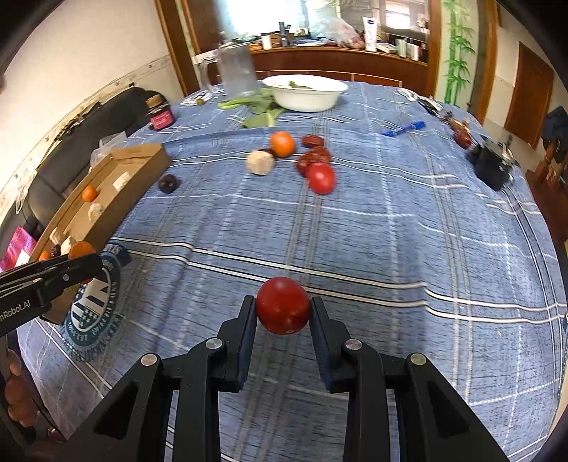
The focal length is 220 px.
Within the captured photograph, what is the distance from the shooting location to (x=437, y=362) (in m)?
0.110

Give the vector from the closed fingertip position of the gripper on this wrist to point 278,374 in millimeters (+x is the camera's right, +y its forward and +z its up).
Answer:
(-3, -2, -50)

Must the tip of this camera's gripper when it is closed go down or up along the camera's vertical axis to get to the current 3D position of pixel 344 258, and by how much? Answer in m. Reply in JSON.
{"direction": "up", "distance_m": 0.026}

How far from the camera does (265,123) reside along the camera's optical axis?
12.71 inches

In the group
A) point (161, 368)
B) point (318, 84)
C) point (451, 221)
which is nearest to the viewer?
point (161, 368)

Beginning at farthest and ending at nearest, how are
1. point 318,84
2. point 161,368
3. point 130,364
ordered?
point 318,84
point 130,364
point 161,368

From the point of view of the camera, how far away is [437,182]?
0.676 feet

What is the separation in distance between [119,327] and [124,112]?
1.343 meters

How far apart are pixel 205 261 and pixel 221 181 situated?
110 mm

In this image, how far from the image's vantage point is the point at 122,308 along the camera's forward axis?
167 millimetres

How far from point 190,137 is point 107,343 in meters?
0.316

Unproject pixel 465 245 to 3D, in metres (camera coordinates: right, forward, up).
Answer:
(0.183, 0.158, -0.001)

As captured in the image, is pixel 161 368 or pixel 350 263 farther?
pixel 350 263

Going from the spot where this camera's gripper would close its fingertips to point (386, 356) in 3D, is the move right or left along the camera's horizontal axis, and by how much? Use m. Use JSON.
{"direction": "right", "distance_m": 0.040}

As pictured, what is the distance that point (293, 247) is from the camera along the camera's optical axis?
184 mm

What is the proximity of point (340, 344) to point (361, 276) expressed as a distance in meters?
0.094

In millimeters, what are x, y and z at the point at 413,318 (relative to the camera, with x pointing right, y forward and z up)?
(96, 131, -53)

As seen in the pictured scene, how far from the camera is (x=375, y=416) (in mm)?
41

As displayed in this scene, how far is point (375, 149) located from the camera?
0.256 m

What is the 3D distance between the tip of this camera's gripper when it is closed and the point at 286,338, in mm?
31

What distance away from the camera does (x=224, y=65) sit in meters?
0.333

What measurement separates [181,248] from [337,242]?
14.6cm

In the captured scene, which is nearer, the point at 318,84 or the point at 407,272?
the point at 407,272

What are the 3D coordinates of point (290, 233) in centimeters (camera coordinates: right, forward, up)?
(0.8, 19.3, 1.0)

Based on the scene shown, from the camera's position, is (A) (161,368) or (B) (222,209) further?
(B) (222,209)

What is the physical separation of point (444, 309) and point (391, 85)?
912 millimetres

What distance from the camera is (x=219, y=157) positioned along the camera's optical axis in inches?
11.11
